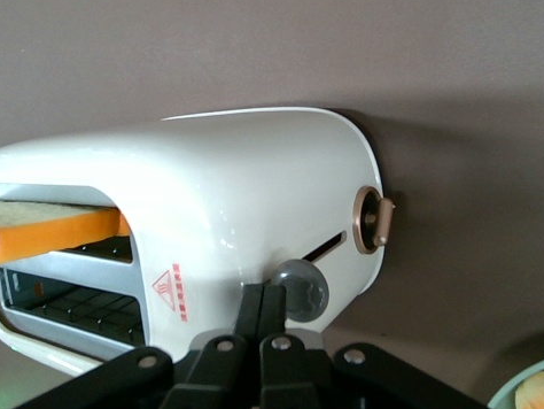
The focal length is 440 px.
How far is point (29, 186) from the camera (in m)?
0.231
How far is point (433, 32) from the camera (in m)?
0.269
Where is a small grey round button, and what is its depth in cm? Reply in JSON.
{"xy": [300, 291], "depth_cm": 16.6}
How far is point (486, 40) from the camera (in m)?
0.255
